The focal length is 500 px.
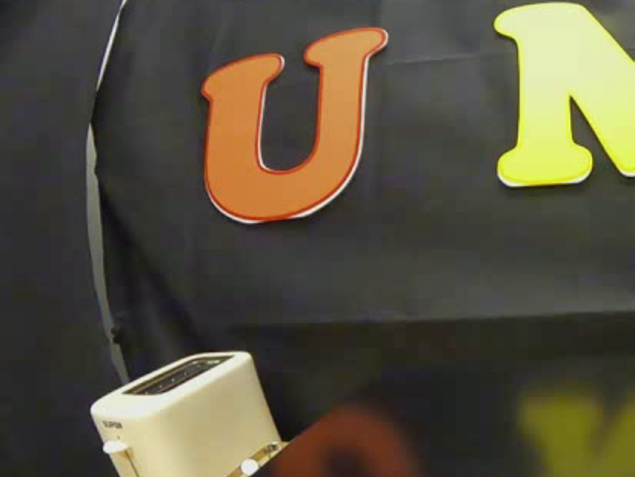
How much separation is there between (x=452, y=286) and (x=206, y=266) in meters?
0.38

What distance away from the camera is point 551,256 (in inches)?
18.98

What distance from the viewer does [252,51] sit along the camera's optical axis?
2.401 feet

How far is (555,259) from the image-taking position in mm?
479

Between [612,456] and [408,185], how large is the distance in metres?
0.46

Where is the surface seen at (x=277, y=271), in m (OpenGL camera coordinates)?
(-0.054, -0.047, -0.660)

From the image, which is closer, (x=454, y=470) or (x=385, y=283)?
(x=454, y=470)

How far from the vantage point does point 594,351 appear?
1.463ft

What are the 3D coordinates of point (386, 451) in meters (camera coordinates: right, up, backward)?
(0.026, -0.111, -0.211)

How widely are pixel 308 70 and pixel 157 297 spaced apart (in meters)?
0.45

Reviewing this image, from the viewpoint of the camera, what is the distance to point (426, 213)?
56.1 cm

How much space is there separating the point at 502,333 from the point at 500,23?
0.44 meters

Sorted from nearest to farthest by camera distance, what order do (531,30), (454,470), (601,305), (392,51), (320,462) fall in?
(454,470)
(320,462)
(601,305)
(531,30)
(392,51)

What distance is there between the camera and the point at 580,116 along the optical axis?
1.598 ft

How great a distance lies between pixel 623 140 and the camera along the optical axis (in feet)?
1.50

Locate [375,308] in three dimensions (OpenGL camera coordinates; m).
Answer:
(0.070, -0.094, -0.582)

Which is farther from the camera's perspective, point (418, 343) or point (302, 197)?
point (302, 197)

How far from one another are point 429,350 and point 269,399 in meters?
0.26

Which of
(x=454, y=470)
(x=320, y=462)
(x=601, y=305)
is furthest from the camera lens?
(x=601, y=305)

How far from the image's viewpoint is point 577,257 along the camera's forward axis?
467 mm

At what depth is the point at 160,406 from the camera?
43.7 centimetres

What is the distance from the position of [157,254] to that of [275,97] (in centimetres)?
32.3

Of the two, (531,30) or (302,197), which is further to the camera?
(302,197)
